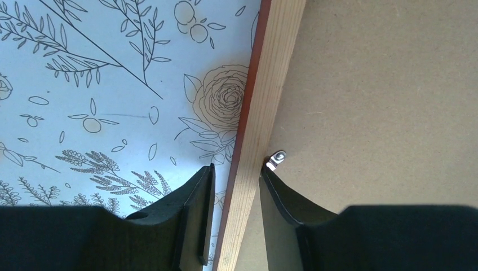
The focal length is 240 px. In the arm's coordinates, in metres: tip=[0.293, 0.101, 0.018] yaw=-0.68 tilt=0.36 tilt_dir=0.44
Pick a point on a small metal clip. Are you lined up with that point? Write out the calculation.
Small metal clip: pixel (278, 157)
Going straight down, the gripper lands at: (236, 168)
Offset right in the picture ≈ 0.028 m
Offset up in the picture ≈ 0.002 m
Picture right, in the arm's axes = (cos(yaw), sin(yaw)) = (cos(-0.68), sin(-0.68)) = (0.778, -0.629)
Picture up, in the arm's axes = (-sin(yaw), cos(yaw)) = (0.629, 0.778)
Move = offset right × picture right + offset up × picture up = 0.028 × (0.778, -0.629) + 0.002 × (0.629, 0.778) = (0.023, -0.016) m
Goal = tip + move = (0.293, 0.101) + (0.023, -0.016) = (0.316, 0.085) m
Distance to move = √(0.023² + (-0.016)²) = 0.028 m
Lined up (within 0.02 m)? 0.028 ≥ 0.02, so no
